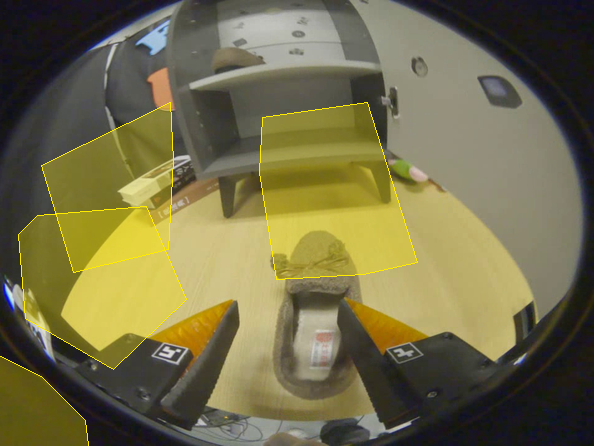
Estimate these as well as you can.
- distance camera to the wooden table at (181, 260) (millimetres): 305
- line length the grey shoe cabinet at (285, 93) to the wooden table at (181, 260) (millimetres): 548
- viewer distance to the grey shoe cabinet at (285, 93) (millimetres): 447
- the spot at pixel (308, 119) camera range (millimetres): 508
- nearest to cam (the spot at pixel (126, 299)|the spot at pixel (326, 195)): spot at pixel (126, 299)
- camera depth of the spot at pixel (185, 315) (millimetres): 206
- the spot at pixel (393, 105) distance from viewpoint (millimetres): 234
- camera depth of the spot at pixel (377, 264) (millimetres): 257
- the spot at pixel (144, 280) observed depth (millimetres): 260
